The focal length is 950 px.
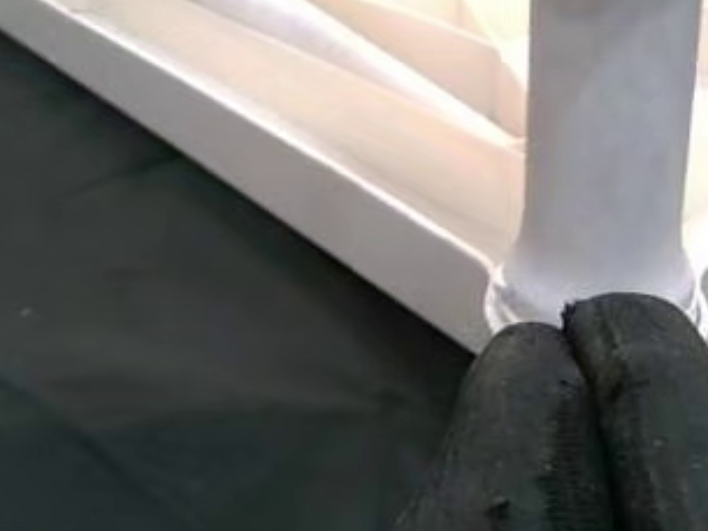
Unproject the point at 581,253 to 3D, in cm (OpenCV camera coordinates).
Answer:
(4.8, -0.2, 19.6)

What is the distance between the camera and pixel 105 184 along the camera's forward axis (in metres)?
0.380

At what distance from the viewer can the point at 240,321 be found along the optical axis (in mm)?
302

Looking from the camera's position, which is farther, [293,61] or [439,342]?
[293,61]

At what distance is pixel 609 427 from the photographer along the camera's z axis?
7.1 cm

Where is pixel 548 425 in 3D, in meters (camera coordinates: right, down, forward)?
(0.015, 0.012, 0.070)

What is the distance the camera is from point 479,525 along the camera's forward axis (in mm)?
62

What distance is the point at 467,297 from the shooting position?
0.237 m

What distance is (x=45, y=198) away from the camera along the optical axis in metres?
0.378

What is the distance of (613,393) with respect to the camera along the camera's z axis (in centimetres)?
7.4

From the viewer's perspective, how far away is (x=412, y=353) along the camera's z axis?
0.871 ft

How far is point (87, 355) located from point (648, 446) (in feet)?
0.831

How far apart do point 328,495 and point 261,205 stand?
0.119 metres

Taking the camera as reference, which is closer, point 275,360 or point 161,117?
point 275,360

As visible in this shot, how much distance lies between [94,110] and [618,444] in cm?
39.4

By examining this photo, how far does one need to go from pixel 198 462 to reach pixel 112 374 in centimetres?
4.9

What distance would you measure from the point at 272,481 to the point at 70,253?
13.8 centimetres

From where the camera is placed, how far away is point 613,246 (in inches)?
7.62

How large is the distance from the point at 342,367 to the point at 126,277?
0.305 feet

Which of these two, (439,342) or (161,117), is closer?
(439,342)

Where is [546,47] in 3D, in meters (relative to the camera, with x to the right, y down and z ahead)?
(0.038, -0.044, 0.186)
